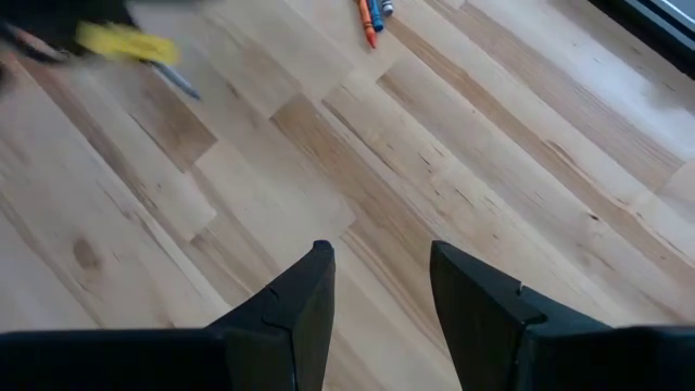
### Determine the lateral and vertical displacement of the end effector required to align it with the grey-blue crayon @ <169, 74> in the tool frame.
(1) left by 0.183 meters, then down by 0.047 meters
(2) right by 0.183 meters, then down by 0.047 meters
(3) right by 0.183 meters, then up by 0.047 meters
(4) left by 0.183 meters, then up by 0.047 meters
4

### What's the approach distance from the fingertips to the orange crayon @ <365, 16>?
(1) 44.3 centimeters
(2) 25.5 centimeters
2

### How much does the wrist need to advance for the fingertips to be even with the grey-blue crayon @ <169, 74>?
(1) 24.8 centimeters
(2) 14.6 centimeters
1

